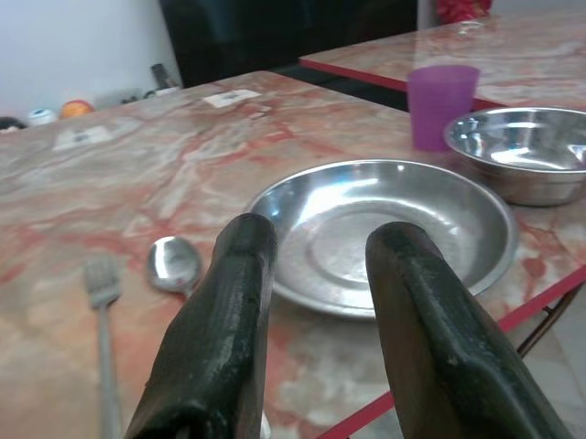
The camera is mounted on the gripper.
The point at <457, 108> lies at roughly 0.383 m from the camera.
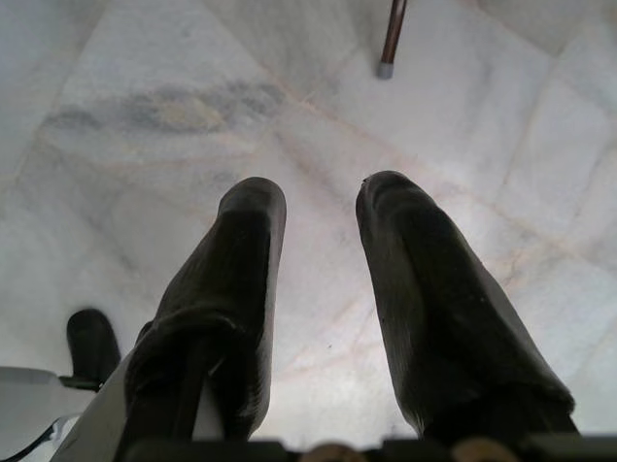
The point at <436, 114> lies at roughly 0.673 m from the camera.
